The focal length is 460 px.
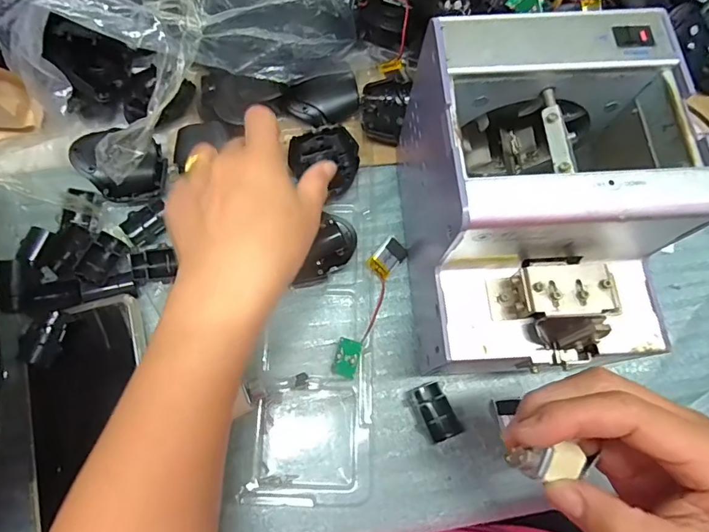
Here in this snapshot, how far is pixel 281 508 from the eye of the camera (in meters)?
0.31

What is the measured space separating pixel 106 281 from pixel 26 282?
0.07m

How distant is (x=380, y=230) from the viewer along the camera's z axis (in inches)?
14.51

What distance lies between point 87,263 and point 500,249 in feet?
0.93

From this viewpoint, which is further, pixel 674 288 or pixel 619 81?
pixel 674 288

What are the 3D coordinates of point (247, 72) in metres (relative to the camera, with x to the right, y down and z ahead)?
(-0.077, -0.139, 0.328)

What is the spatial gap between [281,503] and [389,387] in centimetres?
10.5

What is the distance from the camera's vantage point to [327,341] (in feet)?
1.11

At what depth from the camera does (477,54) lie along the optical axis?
0.802ft

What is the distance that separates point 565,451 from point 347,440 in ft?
0.47

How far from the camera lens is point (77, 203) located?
34.0cm

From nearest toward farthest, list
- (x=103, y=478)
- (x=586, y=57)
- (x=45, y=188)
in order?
(x=103, y=478) → (x=586, y=57) → (x=45, y=188)

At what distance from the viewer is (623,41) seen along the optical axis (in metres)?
0.25

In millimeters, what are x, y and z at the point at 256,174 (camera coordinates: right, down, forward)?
(-56, -52, 261)

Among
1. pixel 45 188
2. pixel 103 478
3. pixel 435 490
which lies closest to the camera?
pixel 103 478

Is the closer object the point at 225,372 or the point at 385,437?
the point at 225,372

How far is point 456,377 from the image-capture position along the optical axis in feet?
1.10

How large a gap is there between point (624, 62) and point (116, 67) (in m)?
0.39

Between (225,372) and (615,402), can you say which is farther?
(225,372)

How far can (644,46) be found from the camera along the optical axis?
0.831 ft

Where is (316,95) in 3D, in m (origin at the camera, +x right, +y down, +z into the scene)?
(-0.032, -0.139, 0.378)

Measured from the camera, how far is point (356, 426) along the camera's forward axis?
32.0 centimetres

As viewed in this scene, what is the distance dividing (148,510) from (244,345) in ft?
0.28
